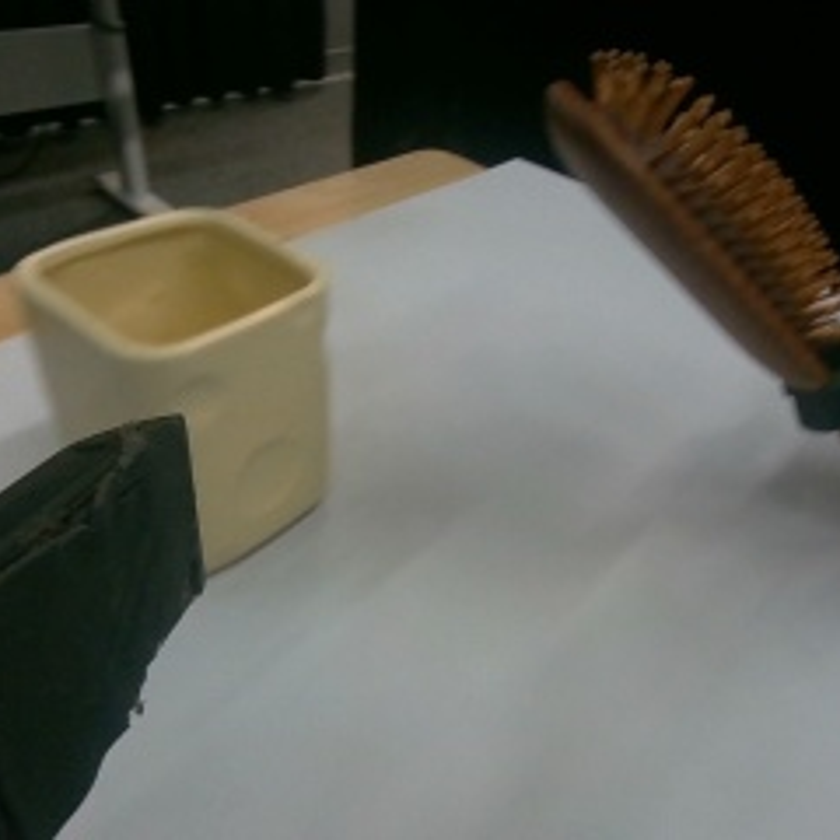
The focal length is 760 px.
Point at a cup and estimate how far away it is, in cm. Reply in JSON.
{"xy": [173, 302], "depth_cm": 30.3}
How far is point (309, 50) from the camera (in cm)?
244.7
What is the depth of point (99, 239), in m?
0.269
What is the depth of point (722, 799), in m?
0.257
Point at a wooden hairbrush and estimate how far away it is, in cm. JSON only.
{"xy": [687, 183], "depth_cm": 23.4}
